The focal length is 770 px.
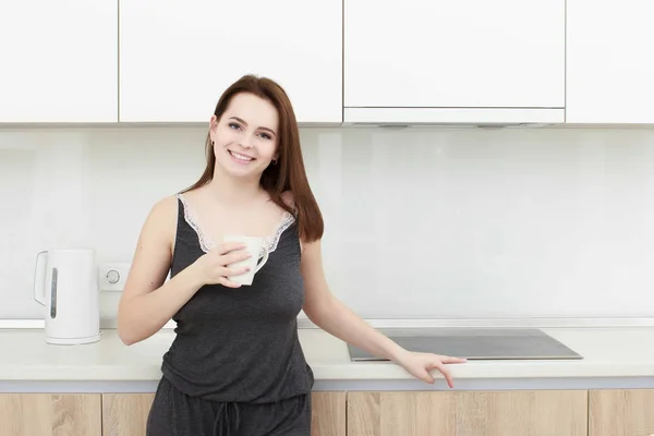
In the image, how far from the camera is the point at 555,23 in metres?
1.94

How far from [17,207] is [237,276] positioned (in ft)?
3.93

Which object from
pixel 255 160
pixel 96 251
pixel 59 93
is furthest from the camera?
pixel 96 251

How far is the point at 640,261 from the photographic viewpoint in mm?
2354

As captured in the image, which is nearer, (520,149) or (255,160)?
(255,160)

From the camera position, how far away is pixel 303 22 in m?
1.91

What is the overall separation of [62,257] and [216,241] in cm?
69

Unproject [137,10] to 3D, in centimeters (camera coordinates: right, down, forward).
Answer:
(-47, -52, 190)

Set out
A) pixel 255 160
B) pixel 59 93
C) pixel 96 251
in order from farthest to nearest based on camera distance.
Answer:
1. pixel 96 251
2. pixel 59 93
3. pixel 255 160

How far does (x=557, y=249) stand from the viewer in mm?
2348

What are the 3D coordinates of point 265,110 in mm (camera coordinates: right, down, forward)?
(-126, -220, 1569)

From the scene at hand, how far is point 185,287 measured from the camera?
1475mm

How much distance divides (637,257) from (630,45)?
719mm

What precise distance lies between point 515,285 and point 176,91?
3.85 ft

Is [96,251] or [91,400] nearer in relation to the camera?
[91,400]

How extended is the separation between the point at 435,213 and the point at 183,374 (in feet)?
3.38

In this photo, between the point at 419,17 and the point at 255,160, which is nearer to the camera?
the point at 255,160

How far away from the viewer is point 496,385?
181 cm

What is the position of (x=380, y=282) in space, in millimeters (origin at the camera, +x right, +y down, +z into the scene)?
(165, 198, 2340)

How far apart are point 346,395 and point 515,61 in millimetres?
930

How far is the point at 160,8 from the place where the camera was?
191 cm

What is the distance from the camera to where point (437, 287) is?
2342 mm

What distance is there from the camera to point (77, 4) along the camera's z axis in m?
1.90
